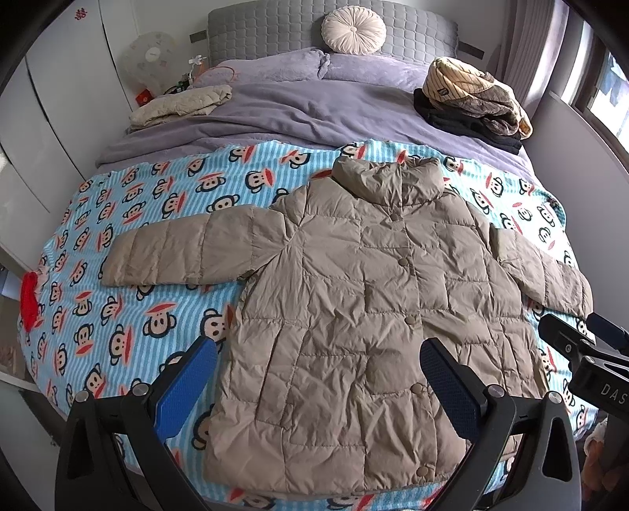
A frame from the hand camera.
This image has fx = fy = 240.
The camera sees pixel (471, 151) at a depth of 57.8 cm.
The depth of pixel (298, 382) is 28.7 cm.
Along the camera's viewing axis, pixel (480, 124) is 58.0 cm out.
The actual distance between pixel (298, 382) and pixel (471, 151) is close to 76.7 cm.
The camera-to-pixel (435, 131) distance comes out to 61.2 cm.
